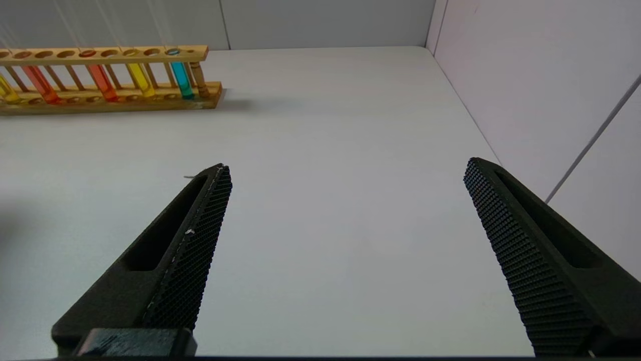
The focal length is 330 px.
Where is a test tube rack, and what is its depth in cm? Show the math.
Location: (81, 97)
Edges: (110, 48), (111, 111)
Size in pixels = sqrt((111 - 110)^2 + (111 - 48)^2) = 63 px
Real size ≈ 9.6 cm
Depth = focal length * real size / size in pixels = 330 * 9.6 / 63 = 50.3 cm
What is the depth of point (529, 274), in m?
0.089
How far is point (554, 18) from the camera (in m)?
0.348
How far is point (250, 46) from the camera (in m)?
0.725
